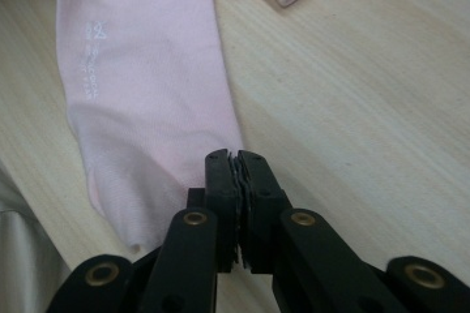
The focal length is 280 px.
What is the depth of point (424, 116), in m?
0.114
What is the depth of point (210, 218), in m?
0.068
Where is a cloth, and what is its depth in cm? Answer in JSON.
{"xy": [0, 270], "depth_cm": 16.3}
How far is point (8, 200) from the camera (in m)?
0.191
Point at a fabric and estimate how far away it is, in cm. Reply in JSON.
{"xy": [152, 118], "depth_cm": 10.9}
